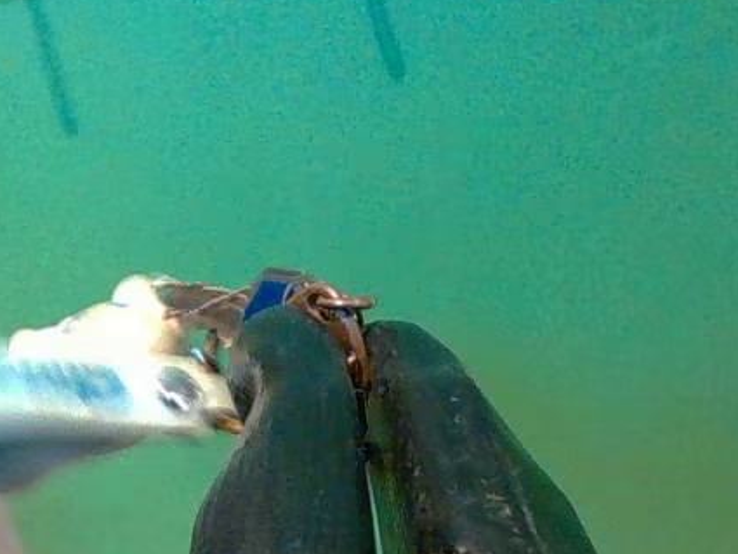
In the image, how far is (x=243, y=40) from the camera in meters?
0.197

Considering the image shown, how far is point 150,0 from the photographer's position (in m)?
0.198

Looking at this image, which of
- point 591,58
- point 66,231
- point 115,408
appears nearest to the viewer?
point 115,408

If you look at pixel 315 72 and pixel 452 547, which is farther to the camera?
pixel 315 72

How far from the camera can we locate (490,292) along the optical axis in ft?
0.686

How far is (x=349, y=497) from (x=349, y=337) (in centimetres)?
3.6

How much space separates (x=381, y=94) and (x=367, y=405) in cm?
12.8

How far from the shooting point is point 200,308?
11.7 cm

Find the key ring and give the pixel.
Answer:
(327, 309)

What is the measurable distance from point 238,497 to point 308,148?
154 millimetres

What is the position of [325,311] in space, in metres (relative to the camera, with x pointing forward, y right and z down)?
(0.103, -0.006, 0.005)

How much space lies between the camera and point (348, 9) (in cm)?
18.8

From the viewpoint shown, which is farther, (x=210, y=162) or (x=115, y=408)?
(x=210, y=162)

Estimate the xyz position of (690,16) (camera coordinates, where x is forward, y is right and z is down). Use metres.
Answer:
(0.174, 0.074, -0.061)

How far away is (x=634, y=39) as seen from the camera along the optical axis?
17.7cm

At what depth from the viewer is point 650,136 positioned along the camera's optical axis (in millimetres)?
185

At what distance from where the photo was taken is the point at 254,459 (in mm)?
65
